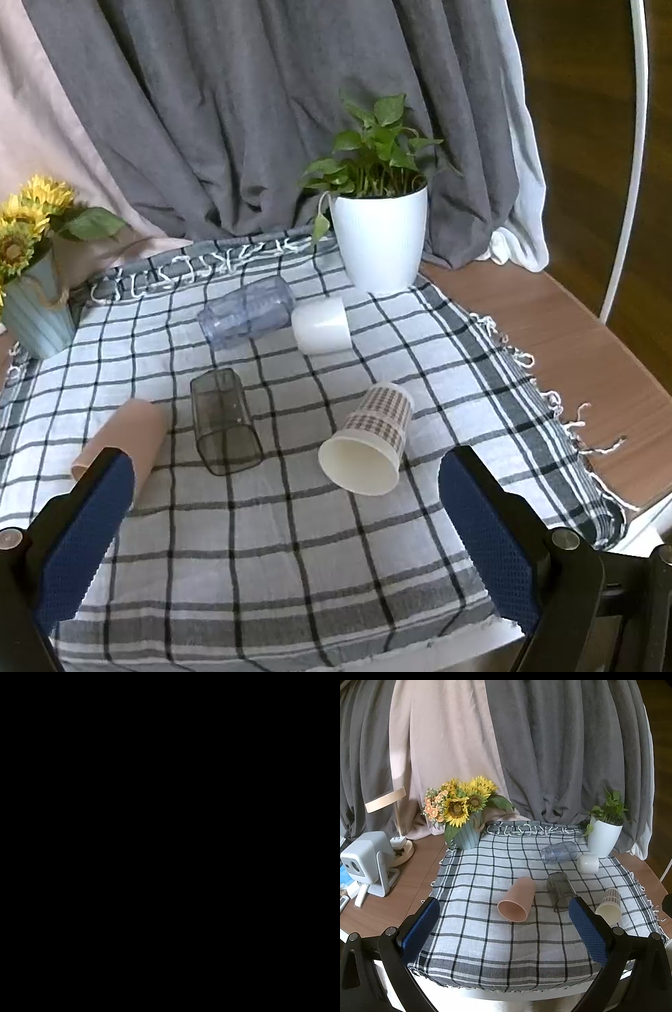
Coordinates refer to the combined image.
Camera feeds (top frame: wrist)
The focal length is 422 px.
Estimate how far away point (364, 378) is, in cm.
47.9
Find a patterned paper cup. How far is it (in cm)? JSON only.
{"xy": [369, 440], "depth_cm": 33.0}
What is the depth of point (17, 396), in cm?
55.6
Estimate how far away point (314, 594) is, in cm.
29.4
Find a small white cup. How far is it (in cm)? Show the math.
Pixel: (322, 327)
Opposite edges: (293, 331), (348, 321)
Apparent span = √((348 − 293)² + (331 − 321)²) = 56 px
Actual span ≈ 6.6 cm
Distance from the camera = focal length × actual span / apparent span = 422 × 6.6 / 56 = 49.7 cm
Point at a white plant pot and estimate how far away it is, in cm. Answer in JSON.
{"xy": [379, 239], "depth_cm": 54.0}
